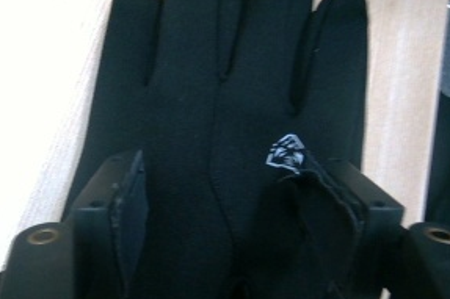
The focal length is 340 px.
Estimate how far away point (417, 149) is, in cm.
15.2
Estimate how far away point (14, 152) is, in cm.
12.8
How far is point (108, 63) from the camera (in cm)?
11.6
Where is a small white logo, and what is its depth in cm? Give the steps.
Pixel: (287, 151)
Edge pixels: (283, 166), (292, 134)
Size in pixels = √((292 - 283)² + (166 - 134)²) = 33 px
Physical size ≈ 1.2 cm
Depth = focal length · physical size / size in pixels = 340 · 1.2 / 33 = 12.4 cm
